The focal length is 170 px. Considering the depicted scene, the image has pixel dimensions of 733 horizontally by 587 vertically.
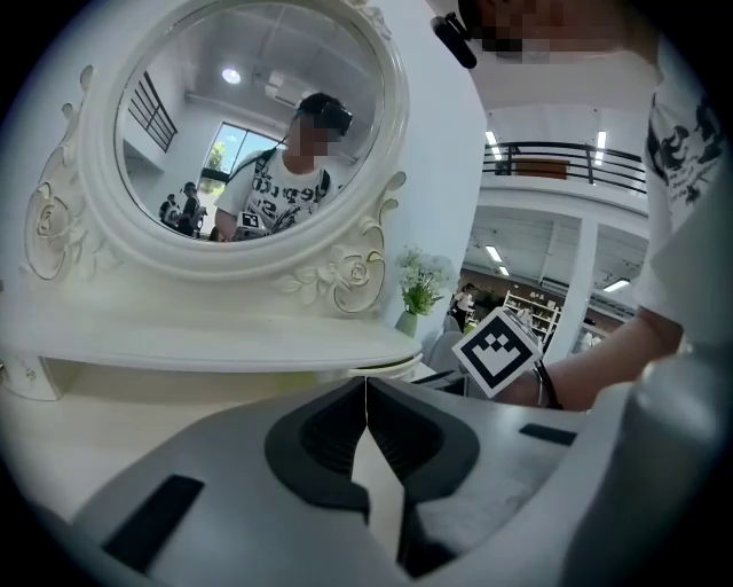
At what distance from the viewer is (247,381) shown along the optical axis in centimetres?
21.1

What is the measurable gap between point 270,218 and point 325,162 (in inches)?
5.50

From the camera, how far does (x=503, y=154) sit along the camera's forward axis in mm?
2037

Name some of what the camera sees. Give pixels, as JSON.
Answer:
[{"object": "oval mirror", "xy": [246, 126]}]

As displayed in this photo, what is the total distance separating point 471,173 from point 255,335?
93.6cm

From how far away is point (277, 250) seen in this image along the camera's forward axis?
0.224 m

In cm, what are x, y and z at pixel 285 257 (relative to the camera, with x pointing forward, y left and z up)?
(23.4, 11.5, 5.1)

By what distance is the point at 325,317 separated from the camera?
32.3cm

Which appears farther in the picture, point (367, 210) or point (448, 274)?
point (448, 274)

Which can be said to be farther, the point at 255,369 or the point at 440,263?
the point at 440,263

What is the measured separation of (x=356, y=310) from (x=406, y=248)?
208 mm

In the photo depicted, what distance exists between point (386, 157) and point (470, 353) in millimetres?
350

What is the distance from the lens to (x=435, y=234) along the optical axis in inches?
20.35

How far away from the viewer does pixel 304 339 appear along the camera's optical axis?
0.758 ft

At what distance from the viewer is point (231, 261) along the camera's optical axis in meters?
0.191

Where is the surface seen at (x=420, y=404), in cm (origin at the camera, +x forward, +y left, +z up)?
(7.0, -2.5, -5.2)

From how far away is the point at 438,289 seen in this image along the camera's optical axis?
13.93 inches

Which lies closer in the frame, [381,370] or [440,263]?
[381,370]
